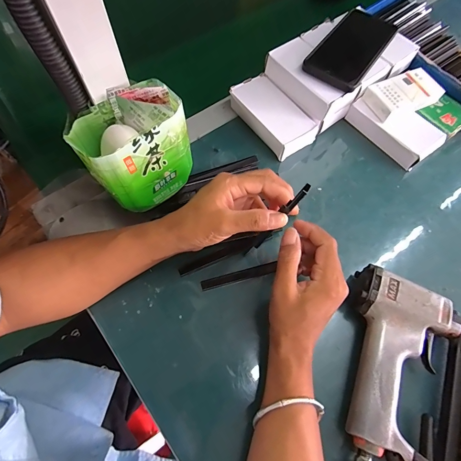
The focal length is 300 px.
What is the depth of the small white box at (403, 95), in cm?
42.8
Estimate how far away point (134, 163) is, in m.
0.275
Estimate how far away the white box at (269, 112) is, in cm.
43.4
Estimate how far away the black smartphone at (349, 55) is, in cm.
41.9
